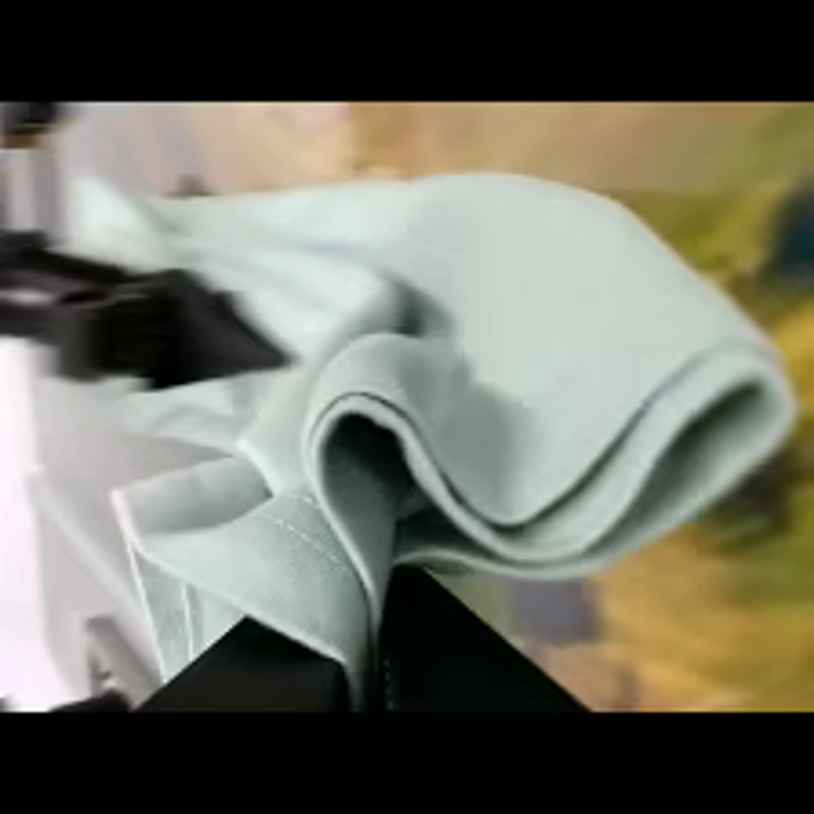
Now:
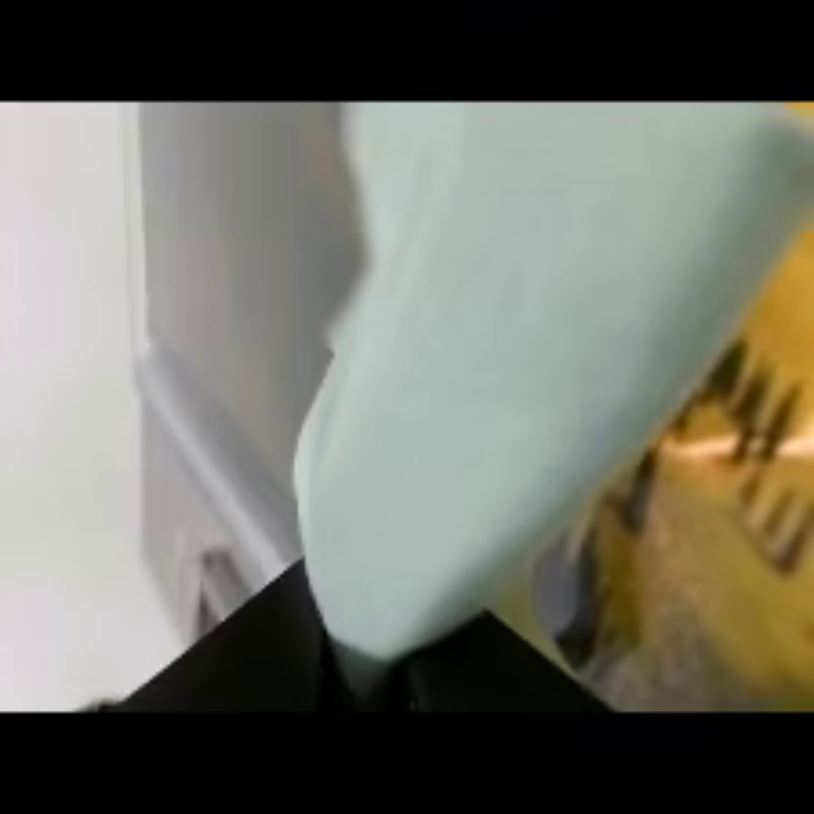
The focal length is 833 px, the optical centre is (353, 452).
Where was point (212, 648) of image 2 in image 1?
on the gripper
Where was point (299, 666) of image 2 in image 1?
on the gripper
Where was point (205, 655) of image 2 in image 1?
on the gripper
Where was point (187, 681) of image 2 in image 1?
on the gripper
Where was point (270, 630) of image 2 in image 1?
on the gripper
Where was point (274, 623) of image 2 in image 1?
on the gripper
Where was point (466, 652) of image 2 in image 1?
on the gripper
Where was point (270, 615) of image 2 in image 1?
on the gripper
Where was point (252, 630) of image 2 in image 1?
on the gripper
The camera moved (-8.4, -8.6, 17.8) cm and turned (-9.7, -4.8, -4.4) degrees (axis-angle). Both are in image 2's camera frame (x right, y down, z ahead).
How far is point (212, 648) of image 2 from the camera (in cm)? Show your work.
In image 1: it moves with the camera, so can't triangulate
Depth by eye ≈ 13.8 cm
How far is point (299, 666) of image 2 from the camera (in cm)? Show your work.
In image 1: it moves with the camera, so can't triangulate
Depth by eye ≈ 14.2 cm
